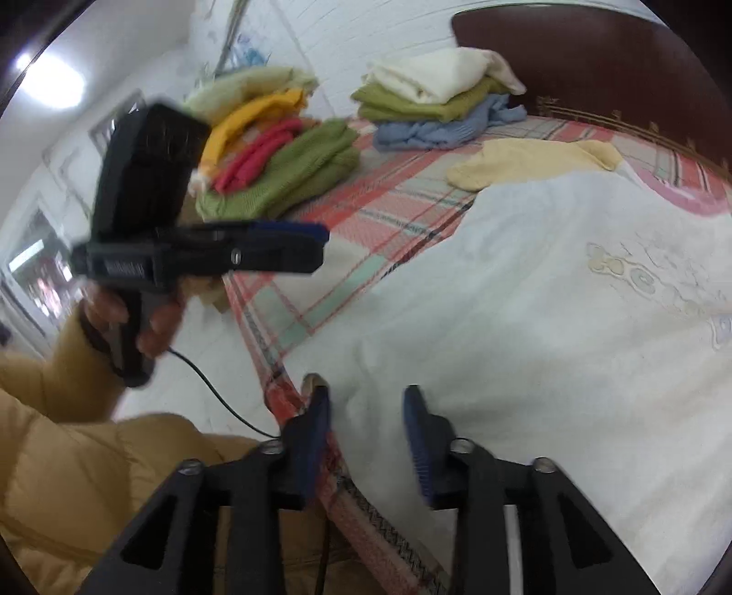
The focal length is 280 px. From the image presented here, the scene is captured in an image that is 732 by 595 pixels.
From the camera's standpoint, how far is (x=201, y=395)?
47.00 inches

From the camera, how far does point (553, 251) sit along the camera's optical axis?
6.02 inches

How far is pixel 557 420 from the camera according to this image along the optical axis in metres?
0.10

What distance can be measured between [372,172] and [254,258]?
1.042 ft

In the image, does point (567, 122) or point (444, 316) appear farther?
point (567, 122)

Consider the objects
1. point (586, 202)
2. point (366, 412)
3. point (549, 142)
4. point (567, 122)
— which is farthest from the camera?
point (567, 122)

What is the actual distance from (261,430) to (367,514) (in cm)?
98.6

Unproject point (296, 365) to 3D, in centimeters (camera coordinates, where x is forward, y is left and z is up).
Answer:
(18.2, 4.8, -2.9)

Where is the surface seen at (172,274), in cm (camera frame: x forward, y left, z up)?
(9.4, 8.0, 1.9)

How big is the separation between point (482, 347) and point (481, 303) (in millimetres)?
29

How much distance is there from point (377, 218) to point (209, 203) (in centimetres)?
26.4

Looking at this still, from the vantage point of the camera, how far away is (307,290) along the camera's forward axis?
234mm

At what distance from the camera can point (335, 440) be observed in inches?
5.32

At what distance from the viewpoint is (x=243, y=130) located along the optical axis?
0.30 m

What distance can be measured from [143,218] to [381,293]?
0.17m

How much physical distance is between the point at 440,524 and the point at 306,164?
0.40 m

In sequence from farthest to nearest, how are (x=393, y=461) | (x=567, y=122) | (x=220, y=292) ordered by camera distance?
(x=220, y=292)
(x=567, y=122)
(x=393, y=461)

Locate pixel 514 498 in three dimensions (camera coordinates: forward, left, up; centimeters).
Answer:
(6.4, -4.4, -5.3)

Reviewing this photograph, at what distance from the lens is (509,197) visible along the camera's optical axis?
0.647ft

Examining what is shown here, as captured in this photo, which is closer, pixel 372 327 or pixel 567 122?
pixel 372 327

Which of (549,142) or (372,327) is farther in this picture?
(549,142)

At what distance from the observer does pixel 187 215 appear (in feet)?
3.25

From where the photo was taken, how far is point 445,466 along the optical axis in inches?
2.97
